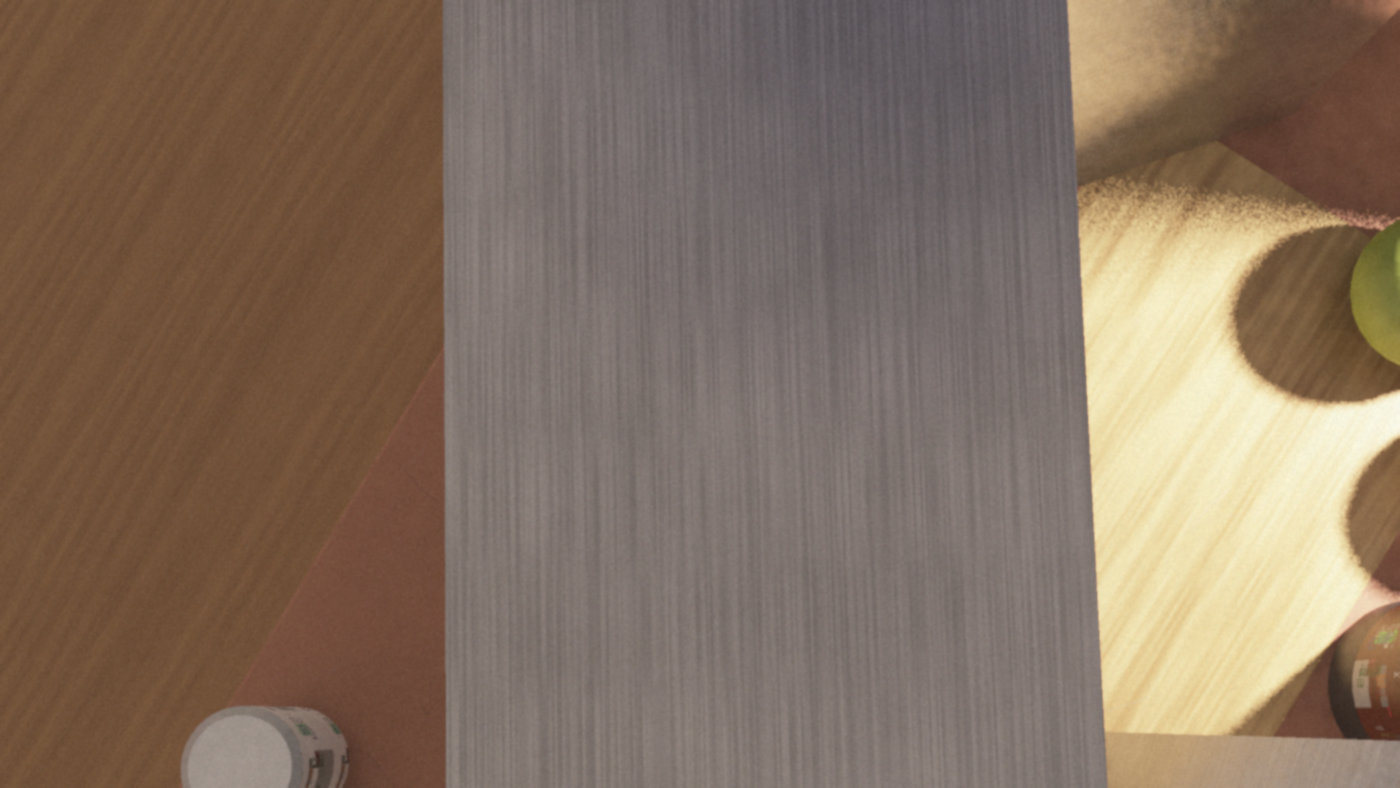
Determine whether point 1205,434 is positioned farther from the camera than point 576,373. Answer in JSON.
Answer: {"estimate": true}
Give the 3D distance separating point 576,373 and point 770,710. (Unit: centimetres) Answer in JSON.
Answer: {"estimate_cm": 9.8}
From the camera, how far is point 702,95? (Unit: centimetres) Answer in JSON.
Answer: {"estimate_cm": 54.9}
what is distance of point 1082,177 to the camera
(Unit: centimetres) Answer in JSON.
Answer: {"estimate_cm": 106.8}
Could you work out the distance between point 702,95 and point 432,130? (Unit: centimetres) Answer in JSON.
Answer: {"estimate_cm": 123.0}
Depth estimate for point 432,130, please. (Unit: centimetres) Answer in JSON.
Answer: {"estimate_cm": 175.1}
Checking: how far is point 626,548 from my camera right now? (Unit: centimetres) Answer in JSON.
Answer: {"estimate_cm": 53.1}
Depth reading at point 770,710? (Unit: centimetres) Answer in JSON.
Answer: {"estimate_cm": 52.5}
